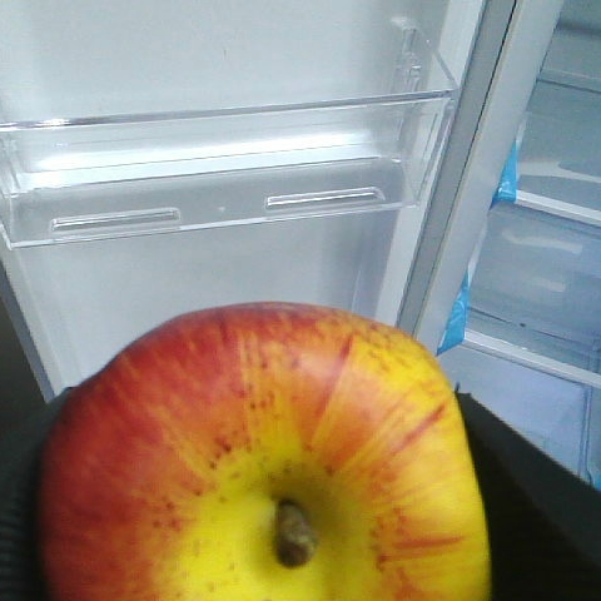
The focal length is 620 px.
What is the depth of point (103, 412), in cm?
8.7
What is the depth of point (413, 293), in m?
0.603
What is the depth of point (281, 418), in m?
0.086
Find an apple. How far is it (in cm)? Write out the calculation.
Location: (267, 451)
Edges: (44, 452), (468, 452)
Size in the image = 468 - 44 = 424 px
Physical size: about 6.2 cm
Distance from the camera = focal length * physical size / size in the image = 620 * 6.2 / 424 = 9.1 cm
